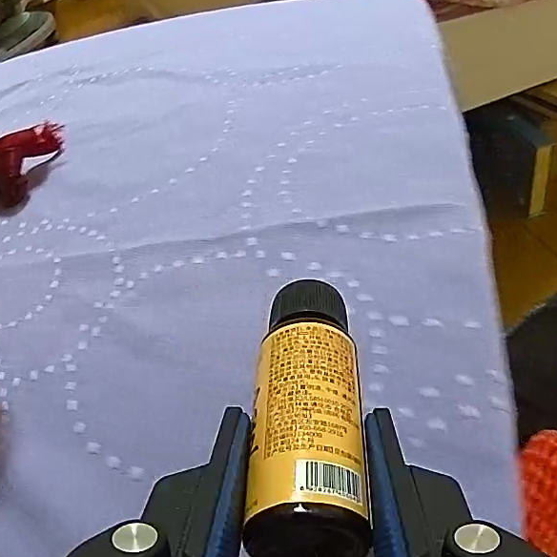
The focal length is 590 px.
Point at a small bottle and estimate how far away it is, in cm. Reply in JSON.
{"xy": [304, 504], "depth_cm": 9.3}
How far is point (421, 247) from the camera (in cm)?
19.4
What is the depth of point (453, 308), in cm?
17.4
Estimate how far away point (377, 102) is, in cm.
26.3
